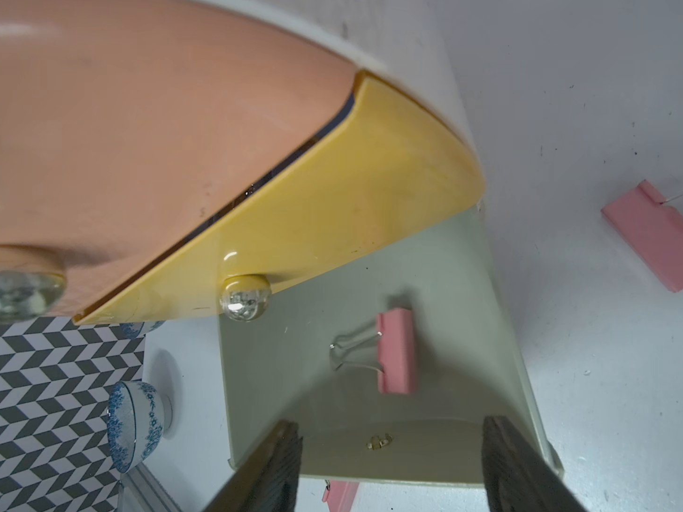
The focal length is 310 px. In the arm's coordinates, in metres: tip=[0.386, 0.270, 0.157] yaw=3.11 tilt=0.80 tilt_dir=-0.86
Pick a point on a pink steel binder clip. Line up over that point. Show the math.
Pink steel binder clip: pixel (680, 256)
Going straight down, the gripper lands at: (491, 346)
Error right in the image ≈ 0.092 m
Error up in the image ≈ 0.053 m
Image right, in the arm's axes = (cos(yaw), sin(yaw)) = (cos(3.11), sin(3.11)) = (-1.000, 0.032)
Image up, in the arm's axes = (-sin(yaw), cos(yaw)) = (-0.032, -1.000)
Move = error right × image right + error up × image up = 0.092 × (-1.000, 0.032) + 0.053 × (-0.032, -1.000) = (-0.094, -0.050) m
New position = tip + move = (0.386, 0.270) + (-0.094, -0.050) = (0.292, 0.220) m
Length of the move = √((-0.094)² + (-0.050)²) = 0.106 m
Already lined up (within 0.02 m)? 0.106 ≥ 0.02, so no
